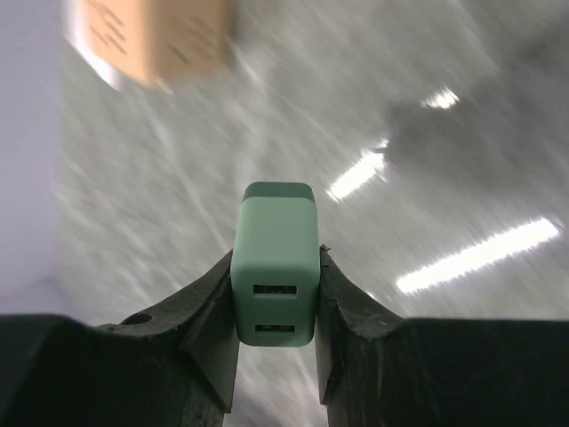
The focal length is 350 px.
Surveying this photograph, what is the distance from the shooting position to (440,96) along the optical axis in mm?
142

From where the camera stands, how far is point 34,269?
0.75 m

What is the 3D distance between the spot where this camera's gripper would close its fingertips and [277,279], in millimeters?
49

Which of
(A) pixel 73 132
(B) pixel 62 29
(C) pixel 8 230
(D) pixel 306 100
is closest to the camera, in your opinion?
(D) pixel 306 100

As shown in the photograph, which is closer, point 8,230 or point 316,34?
point 316,34

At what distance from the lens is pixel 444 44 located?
13.3cm

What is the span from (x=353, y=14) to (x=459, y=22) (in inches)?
1.74

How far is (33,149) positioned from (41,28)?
18.0 cm

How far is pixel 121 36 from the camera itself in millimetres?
162

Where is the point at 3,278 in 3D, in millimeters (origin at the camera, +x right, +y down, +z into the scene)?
(-582, 135, 697)

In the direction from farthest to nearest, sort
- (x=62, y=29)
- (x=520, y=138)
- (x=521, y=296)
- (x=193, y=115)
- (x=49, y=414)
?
(x=62, y=29) → (x=193, y=115) → (x=521, y=296) → (x=520, y=138) → (x=49, y=414)

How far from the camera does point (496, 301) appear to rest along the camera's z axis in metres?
0.16

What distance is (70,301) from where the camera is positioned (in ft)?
2.62

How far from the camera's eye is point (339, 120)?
176mm

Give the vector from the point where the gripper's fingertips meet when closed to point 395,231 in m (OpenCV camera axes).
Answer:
(0.060, -0.008, 0.034)

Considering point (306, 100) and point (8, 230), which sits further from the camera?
point (8, 230)

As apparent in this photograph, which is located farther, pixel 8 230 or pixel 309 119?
pixel 8 230

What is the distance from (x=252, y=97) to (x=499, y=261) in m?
0.15

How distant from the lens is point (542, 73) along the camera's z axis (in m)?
0.12

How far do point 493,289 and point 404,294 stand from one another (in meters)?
0.05

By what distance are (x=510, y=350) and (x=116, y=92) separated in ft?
1.09

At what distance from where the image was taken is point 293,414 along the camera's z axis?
2.9 cm

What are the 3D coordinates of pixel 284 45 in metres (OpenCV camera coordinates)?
(-0.004, -0.085, 0.177)

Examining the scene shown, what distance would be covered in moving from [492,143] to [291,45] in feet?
0.34

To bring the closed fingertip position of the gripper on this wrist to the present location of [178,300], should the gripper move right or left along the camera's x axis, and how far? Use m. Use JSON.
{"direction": "left", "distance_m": 0.023}

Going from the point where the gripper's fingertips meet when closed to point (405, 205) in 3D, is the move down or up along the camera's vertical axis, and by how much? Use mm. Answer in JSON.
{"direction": "up", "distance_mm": 21}

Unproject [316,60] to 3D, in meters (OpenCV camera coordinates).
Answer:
(0.012, -0.073, 0.169)
